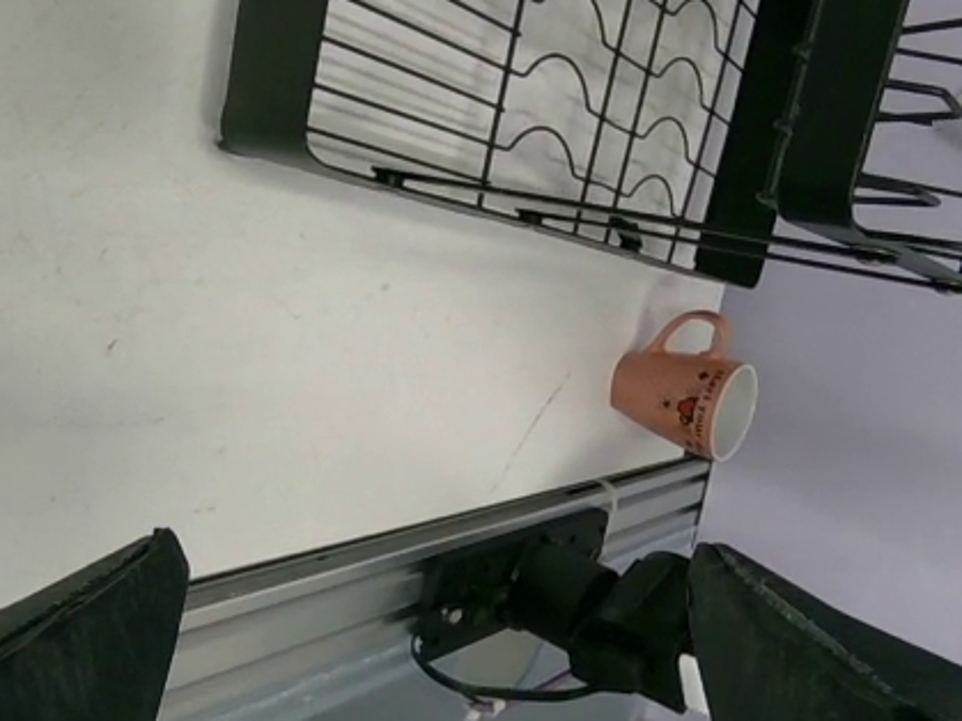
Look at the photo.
If you stood where the camera is, facing the same way, which way, left or right, would you turn your head to look straight at the mug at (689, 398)?
=> right
Reading the photo left to right like a line of English text, do you come to the mug after or before the photo's centre?
=> after
